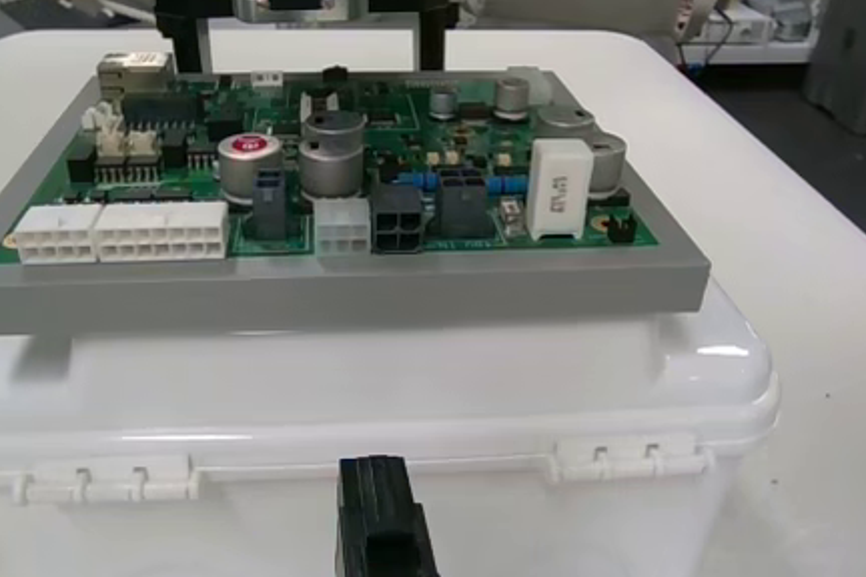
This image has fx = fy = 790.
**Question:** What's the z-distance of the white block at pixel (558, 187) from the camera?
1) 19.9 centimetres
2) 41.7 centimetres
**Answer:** 1

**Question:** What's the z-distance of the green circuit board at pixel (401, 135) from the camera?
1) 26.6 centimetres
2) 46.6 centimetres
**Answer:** 1

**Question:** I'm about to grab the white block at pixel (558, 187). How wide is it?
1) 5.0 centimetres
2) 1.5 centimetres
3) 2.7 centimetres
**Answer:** 2

